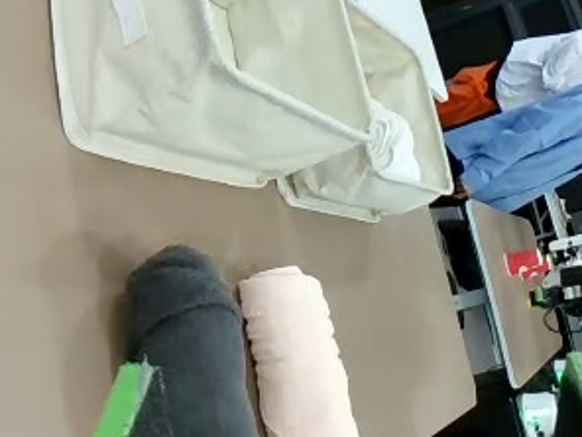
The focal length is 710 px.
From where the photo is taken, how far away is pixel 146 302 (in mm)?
461

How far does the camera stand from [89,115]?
49.2cm

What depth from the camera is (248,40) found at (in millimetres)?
747

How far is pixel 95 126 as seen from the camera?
0.495 m

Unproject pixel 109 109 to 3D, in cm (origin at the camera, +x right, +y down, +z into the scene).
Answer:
(-12.9, -7.5, 48.7)

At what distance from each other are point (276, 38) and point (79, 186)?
324 millimetres

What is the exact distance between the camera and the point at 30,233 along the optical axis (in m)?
0.438

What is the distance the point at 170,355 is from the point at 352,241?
0.482 m

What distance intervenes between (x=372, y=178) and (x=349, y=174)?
0.086ft

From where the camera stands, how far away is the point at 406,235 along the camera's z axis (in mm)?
1104

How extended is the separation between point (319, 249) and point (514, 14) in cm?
354.6

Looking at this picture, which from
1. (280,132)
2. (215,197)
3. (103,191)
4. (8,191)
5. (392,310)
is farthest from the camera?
(392,310)

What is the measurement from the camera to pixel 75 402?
0.430 meters

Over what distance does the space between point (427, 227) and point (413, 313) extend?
233 mm

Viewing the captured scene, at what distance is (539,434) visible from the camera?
2.002 metres

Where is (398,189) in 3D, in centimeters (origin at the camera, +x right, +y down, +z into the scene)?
(12.4, -3.3, 82.0)

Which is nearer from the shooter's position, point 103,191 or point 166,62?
point 166,62

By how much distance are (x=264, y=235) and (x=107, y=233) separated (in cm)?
22.9

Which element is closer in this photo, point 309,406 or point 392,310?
point 309,406

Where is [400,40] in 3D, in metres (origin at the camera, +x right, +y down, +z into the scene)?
(0.148, -0.243, 0.946)

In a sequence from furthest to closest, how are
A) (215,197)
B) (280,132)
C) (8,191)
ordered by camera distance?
(215,197), (280,132), (8,191)

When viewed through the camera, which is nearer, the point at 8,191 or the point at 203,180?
the point at 8,191

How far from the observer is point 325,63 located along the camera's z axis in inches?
28.10
